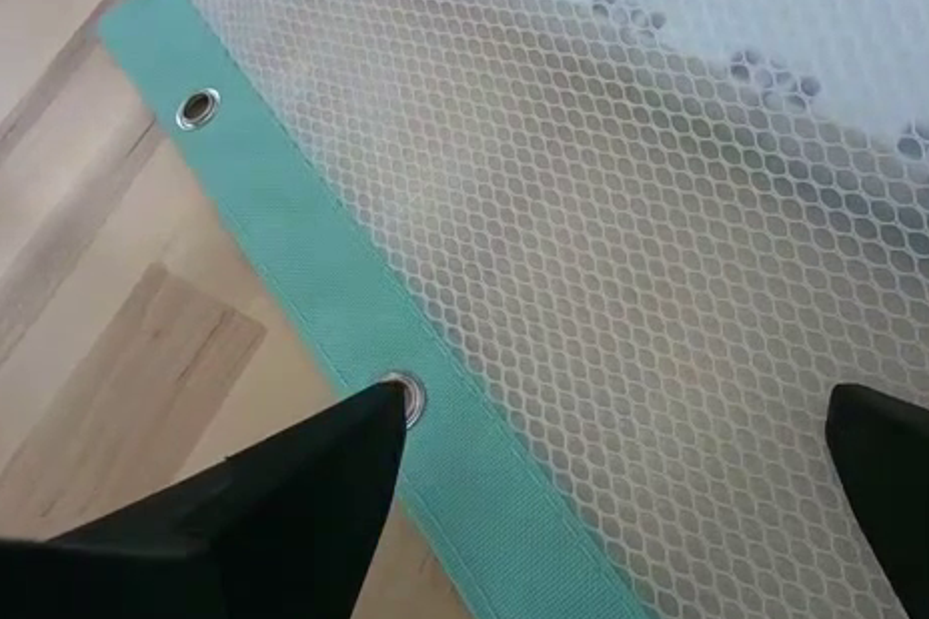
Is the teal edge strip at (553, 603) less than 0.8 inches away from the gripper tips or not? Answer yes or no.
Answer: no
